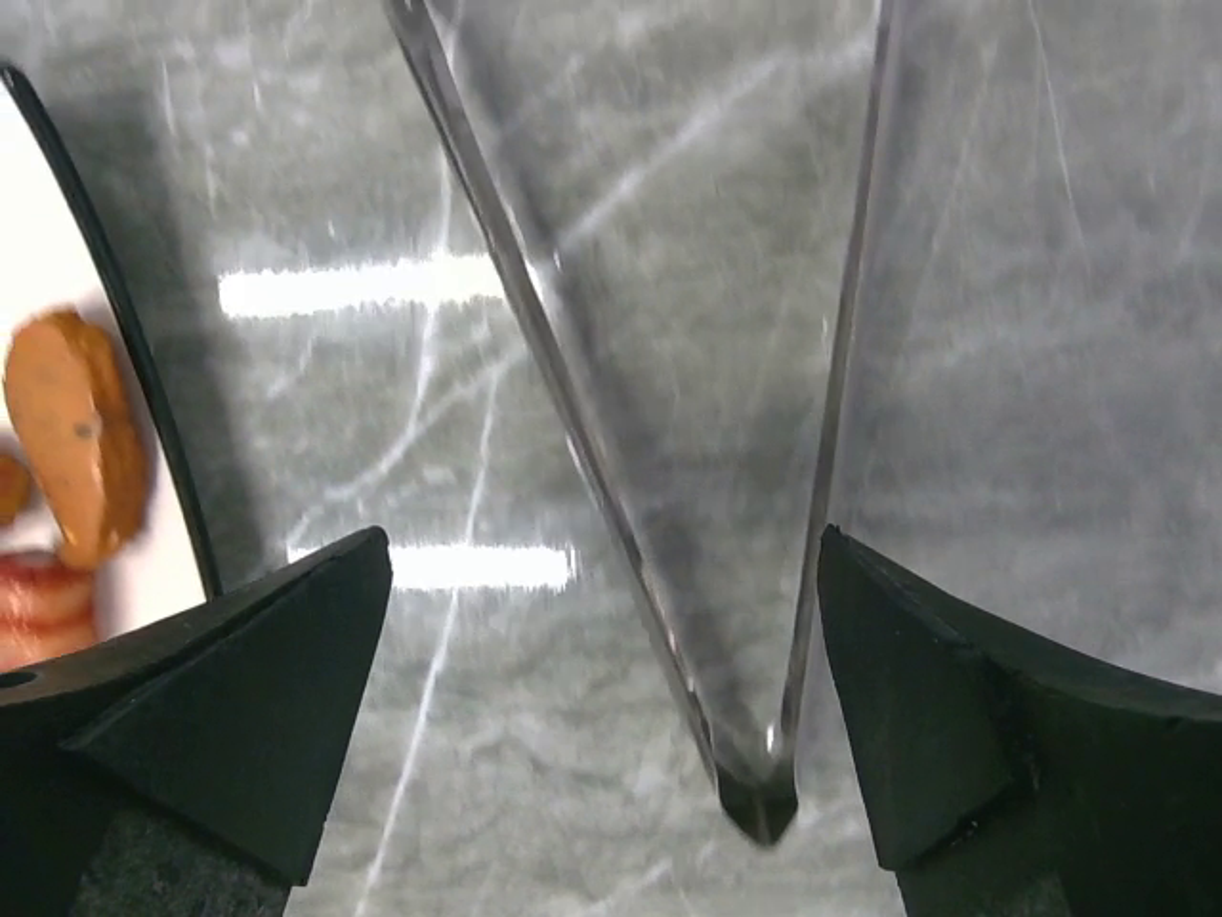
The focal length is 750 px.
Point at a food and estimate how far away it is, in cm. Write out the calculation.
Position in the image: (69, 411)
Endpoints: (42, 315), (111, 555)
Size in pixels = sqrt((111 - 42)^2 + (555 - 315)^2) = 250 px
True size ≈ 6.4 cm
Distance = focal length * true size / size in pixels = 750 * 6.4 / 250 = 19.2 cm
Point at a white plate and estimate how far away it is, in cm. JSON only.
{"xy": [58, 258], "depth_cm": 18.3}
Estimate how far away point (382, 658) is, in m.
0.219
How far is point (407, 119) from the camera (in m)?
0.185
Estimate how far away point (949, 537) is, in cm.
19.2
